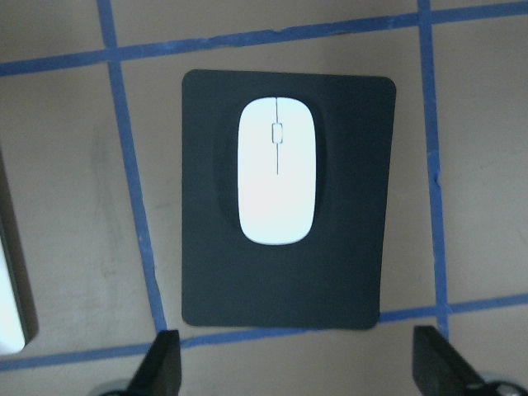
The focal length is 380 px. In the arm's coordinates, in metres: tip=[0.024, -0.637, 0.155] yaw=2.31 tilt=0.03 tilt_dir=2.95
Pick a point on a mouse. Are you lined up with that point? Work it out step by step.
Mouse: at (275, 165)
Going straight down, the gripper lands at: (277, 254)
Error right in the image ≈ -0.001 m
Error up in the image ≈ 0.074 m
Image right, in the arm's axes = (cos(yaw), sin(yaw)) = (cos(2.31), sin(2.31)) = (-0.674, 0.739)
Image up, in the arm's axes = (-sin(yaw), cos(yaw)) = (-0.739, -0.674)
Move = error right × image right + error up × image up = -0.001 × (-0.674, 0.739) + 0.074 × (-0.739, -0.674) = (-0.054, -0.051) m
Goal = tip + move = (0.024, -0.637) + (-0.054, -0.051) = (-0.030, -0.688) m
Length of the move = √((-0.054)² + (-0.051)²) = 0.074 m
Lined up (within 0.02 m)? 0.074 ≥ 0.02, so no
